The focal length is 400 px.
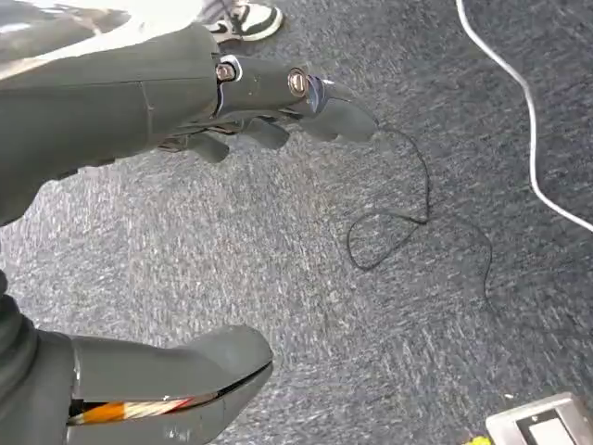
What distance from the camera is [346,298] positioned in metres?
0.656

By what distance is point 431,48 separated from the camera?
797 mm

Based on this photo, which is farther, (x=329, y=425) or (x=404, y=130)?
(x=404, y=130)

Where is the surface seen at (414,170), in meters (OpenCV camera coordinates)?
(0.205, -0.091, 0.706)

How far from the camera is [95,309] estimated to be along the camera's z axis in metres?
0.820

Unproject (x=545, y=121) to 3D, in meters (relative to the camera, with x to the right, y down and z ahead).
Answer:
(0.403, -0.163, 0.665)

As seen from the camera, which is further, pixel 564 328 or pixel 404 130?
pixel 404 130

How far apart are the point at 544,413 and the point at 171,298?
0.622 m

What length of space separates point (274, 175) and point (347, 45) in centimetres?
33.4

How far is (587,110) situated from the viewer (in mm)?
650

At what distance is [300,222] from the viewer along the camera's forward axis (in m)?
0.741

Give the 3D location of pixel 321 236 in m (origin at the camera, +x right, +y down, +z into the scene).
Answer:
(0.044, 0.026, 0.716)

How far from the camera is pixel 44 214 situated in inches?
39.10

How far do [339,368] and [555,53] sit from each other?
0.647 m

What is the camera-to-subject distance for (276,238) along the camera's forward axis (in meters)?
0.744

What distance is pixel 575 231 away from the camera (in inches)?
23.03

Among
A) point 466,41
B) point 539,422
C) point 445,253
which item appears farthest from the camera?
point 466,41

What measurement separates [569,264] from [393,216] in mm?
256

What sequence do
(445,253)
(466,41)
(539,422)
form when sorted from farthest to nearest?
(466,41) → (445,253) → (539,422)

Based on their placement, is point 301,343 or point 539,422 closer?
point 539,422

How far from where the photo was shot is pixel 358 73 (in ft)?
2.732

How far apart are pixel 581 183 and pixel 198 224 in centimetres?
66.3

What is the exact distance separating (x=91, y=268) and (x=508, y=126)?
0.875 m
